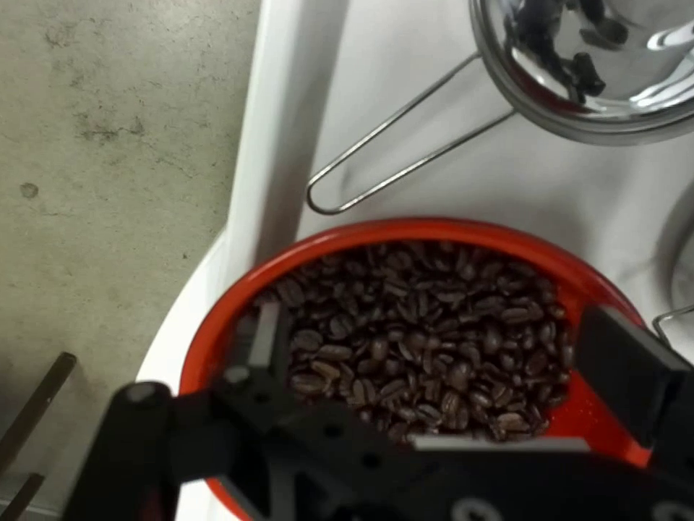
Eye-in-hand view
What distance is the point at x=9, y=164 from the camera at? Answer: Looking through the camera, the point at x=9, y=164 is about 101.3 centimetres away.
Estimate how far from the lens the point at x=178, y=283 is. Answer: The point at x=178, y=283 is at a depth of 111.6 centimetres.
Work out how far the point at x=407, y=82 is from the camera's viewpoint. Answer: The camera is separated from the point at x=407, y=82 by 18.1 centimetres.
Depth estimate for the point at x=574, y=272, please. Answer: The distance from the camera to the point at x=574, y=272 is 16.9 centimetres.
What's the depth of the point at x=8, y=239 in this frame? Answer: The point at x=8, y=239 is at a depth of 108.5 centimetres.
